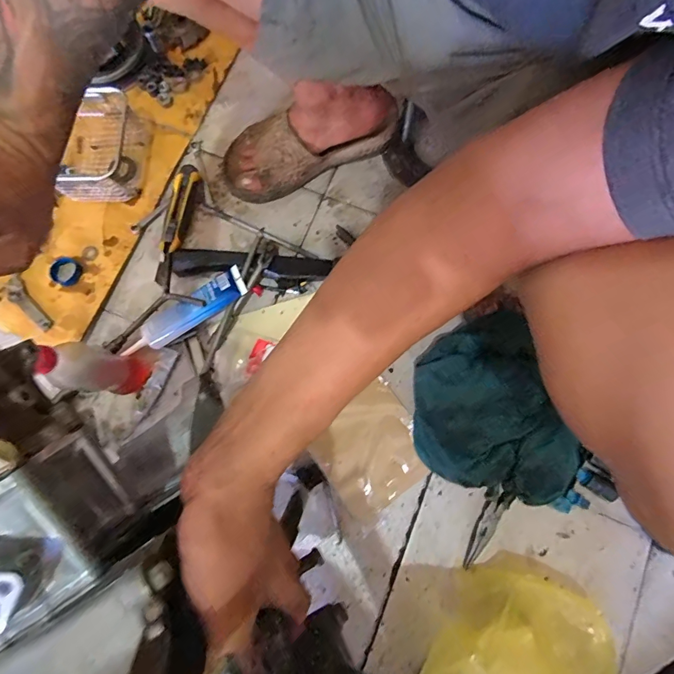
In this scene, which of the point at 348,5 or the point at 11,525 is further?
the point at 348,5

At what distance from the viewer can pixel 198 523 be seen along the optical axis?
0.207 m

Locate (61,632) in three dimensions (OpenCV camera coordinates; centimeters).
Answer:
(-12.6, 13.6, 18.7)

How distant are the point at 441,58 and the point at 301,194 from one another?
1.102ft

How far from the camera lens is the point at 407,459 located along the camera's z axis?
55.5 centimetres

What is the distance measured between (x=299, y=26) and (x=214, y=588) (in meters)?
0.437

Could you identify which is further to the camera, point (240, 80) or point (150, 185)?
point (240, 80)

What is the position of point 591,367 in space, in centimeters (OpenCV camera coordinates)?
(15.5, 1.8, 24.7)

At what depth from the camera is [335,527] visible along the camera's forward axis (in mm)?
547

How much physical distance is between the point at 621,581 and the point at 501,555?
0.152 meters

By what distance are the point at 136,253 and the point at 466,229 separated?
1.787 feet

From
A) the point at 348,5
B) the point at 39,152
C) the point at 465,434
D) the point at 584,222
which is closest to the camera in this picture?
the point at 584,222

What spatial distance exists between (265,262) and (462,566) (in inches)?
19.21

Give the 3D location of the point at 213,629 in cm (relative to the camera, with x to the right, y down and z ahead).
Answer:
(-5.7, 13.5, 18.7)

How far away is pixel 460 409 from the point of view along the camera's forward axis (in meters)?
0.525

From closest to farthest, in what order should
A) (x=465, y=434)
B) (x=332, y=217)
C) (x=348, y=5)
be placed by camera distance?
(x=348, y=5) → (x=465, y=434) → (x=332, y=217)

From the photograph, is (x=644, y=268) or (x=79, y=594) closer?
(x=79, y=594)

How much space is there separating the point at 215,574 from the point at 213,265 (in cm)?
48.6

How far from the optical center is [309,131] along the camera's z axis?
55.6 cm

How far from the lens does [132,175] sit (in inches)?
25.19

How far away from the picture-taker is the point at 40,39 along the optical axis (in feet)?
0.763

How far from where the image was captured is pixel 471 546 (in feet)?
1.754

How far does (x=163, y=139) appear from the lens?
0.674 metres
